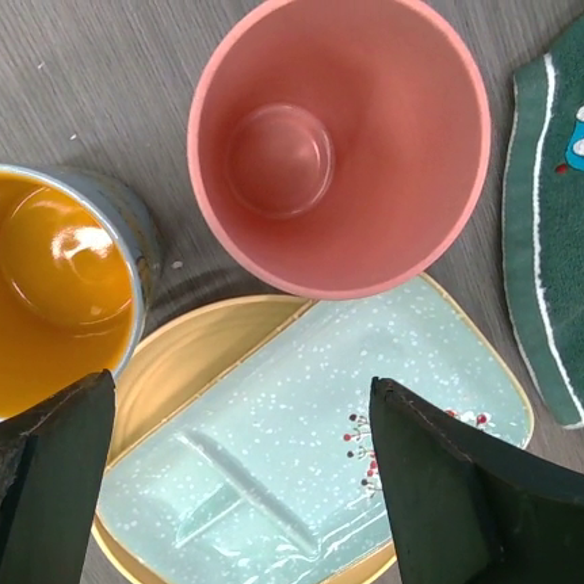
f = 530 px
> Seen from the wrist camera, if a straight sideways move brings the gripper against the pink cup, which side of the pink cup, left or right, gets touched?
left
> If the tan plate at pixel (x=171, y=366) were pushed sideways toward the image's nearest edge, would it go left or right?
left
